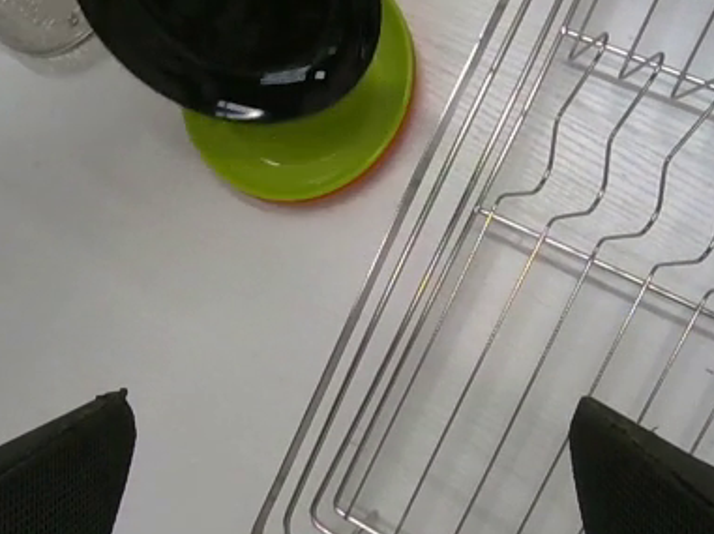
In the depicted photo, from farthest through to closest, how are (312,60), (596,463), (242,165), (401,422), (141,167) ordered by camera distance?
(141,167) > (242,165) > (401,422) > (312,60) > (596,463)

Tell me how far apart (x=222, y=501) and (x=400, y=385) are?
5.61 inches

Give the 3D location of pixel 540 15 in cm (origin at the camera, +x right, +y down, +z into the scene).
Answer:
(10.8, -14.6, 43.8)

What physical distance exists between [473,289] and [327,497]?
158 mm

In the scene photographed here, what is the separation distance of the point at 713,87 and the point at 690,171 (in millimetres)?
47

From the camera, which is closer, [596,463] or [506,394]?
[596,463]

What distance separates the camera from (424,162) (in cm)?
45.0

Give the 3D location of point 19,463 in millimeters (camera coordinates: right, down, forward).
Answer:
(-48, 28, 103)

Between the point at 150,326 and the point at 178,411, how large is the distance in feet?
0.197

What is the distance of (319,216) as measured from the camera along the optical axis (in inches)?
18.40

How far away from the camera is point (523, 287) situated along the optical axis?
0.426 metres

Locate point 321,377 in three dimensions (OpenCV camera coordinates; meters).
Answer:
(-0.022, 0.070, 0.457)

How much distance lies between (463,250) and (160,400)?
0.225 meters

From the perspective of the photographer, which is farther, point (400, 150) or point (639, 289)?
point (400, 150)

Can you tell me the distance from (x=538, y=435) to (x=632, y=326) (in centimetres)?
8.1

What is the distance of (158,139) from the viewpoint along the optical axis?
0.507 meters

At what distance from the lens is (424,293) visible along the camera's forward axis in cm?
44.3

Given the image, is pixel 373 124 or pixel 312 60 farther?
pixel 373 124

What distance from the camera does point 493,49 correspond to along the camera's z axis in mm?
445

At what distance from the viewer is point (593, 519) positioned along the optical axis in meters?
0.129

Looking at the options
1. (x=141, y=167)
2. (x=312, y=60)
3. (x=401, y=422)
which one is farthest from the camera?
(x=141, y=167)

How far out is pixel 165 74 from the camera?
0.412 metres

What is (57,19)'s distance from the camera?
53.5 cm
